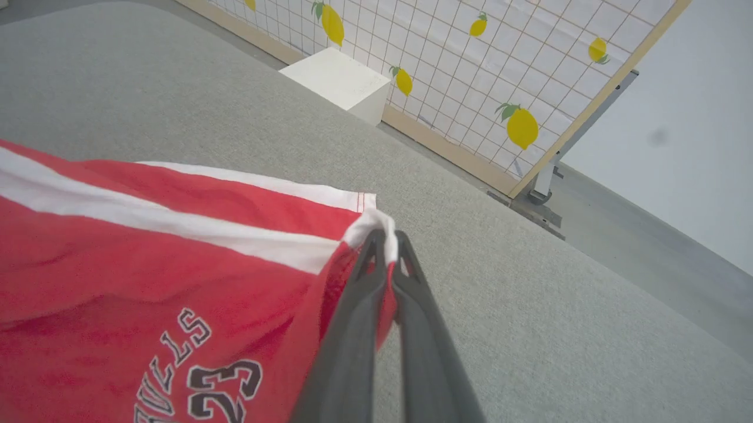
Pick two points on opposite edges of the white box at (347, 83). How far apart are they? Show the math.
Physical size ≈ 25.2 cm
Endpoints: (303, 58), (384, 104)
Size in the image = √((384 - 303)² + (104 - 58)²) = 93 px
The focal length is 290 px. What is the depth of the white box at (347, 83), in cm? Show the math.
Distance from the camera = focal length · physical size / size in the image = 290 · 25.2 / 93 = 78.6 cm
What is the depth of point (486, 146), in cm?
77.2
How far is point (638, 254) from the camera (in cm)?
80.7
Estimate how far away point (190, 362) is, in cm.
13.8
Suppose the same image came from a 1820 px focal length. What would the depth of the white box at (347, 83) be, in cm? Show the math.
Distance from the camera = focal length · physical size / size in the image = 1820 · 25.2 / 93 = 493.2 cm
